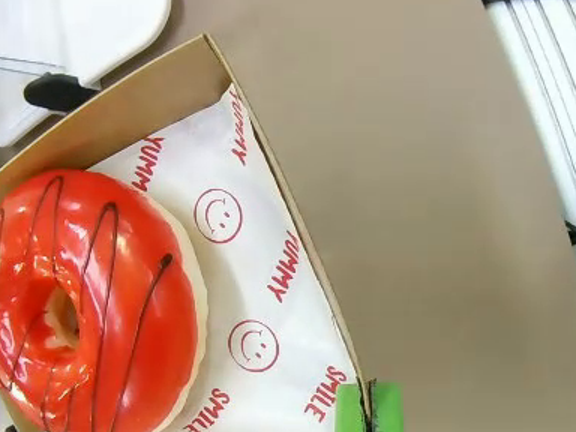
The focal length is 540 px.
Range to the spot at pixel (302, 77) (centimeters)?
45.2 centimeters, roughly.
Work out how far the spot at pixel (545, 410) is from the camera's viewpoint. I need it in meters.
0.375 meters.
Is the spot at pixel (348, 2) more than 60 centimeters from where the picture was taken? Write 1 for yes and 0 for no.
0
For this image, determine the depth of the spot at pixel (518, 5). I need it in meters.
I'd estimate 0.504 meters.
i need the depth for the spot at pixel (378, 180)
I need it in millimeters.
Somewhere near 428 millimeters.
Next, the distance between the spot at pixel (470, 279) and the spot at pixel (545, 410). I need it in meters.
Straight line: 0.123 meters.
